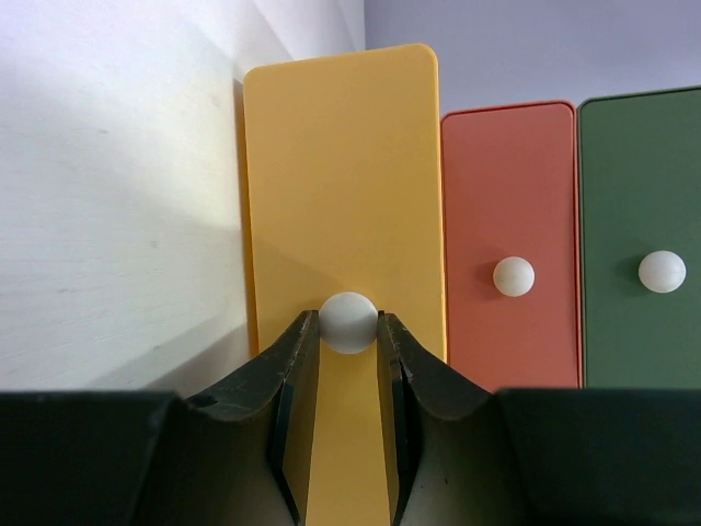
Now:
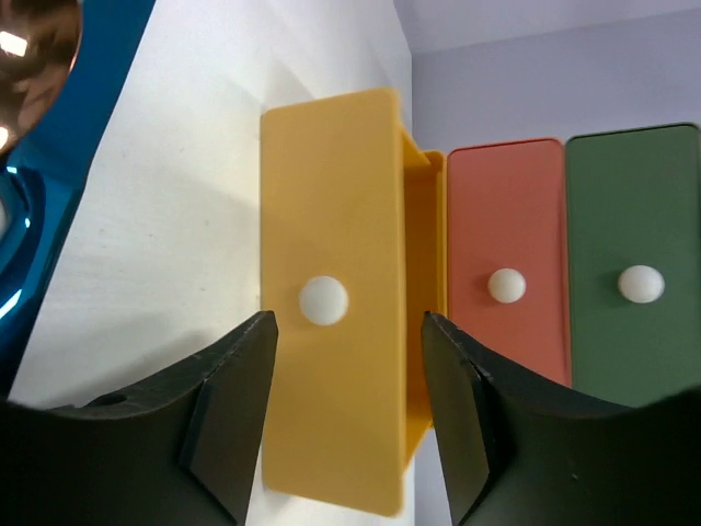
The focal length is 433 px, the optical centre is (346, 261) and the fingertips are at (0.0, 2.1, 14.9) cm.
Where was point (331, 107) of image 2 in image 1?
[348, 67]
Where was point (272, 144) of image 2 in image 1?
[258, 115]
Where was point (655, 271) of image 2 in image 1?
[678, 257]
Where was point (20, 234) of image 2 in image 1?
out of view
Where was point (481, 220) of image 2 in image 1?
[482, 200]
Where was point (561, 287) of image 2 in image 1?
[574, 277]
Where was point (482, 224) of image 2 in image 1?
[483, 204]
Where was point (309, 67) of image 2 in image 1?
[282, 10]
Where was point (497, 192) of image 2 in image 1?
[500, 166]
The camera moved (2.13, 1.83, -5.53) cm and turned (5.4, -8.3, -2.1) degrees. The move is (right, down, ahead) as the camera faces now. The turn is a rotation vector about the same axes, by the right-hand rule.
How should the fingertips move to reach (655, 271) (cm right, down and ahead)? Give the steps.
Match in image 1: (678, 257)
Lens distortion: small
Without the rotation = (678, 257) rotated by (-5.4, 8.3, 2.1) degrees = (792, 315)
Parallax in x = 792 - 655 = 137 px
Pixels from centre = 792 - 346 = 446 px
Depth = (focal length · move right - pixels from centre · move ahead) / parallax = (433 · 2.13 - 446 · (-5.53)) / 137 = (922.29 - (-2466.38)) / 137 = 3388.67 / 137 = 24.7 cm
Right of the camera ≈ 17.9 cm
Down from the camera ≈ 0.6 cm
From the fingertips = (right, down, depth) - fingertips = (17.9, 0.6, 24.7) - (0.0, 2.1, 14.9) = (17.9, -1.5, 9.8) cm
Between the fingers? no
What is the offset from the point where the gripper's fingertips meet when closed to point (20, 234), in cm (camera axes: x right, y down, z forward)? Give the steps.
Match in image 1: out of view, so can't triangulate
Estimated depth ≈ 10.0 cm
Right of the camera = (x - centre x) · depth / focal length = (20 - 346) · 10.0 / 433 = -7.5 cm
Down from the camera = (y - centre y) · depth / focal length = (234 - 261) · 10.0 / 433 = -0.6 cm
From the fingertips = (right, down, depth) - fingertips = (-7.5, -0.6, 10.0) - (0.0, 2.1, 14.9) = (-7.5, -2.7, -4.9) cm
Between the fingers? no
